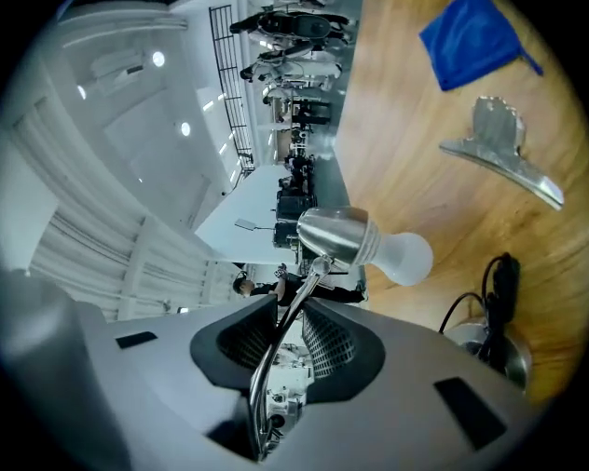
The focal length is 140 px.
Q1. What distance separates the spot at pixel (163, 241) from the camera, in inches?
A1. ~68.0 inches

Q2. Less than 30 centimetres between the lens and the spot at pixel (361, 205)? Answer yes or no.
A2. No

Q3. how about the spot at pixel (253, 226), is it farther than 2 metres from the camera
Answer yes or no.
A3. Yes

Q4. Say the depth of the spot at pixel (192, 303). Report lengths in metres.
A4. ~2.403 metres

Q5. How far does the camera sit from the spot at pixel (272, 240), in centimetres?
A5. ~335.6 centimetres

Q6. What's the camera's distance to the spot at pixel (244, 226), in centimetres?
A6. ~284.5 centimetres

